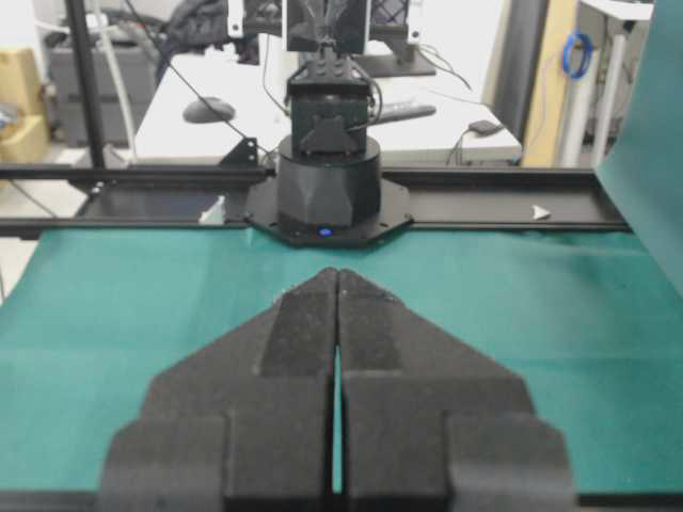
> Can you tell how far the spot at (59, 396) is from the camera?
56.3 cm.
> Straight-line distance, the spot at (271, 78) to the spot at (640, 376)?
Somewhere around 81.9 cm.
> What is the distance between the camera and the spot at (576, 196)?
I'd estimate 92.9 cm.
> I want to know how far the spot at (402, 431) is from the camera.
The spot at (402, 431) sits about 8.2 cm away.
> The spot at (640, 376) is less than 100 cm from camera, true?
Yes
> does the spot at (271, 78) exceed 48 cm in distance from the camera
Yes
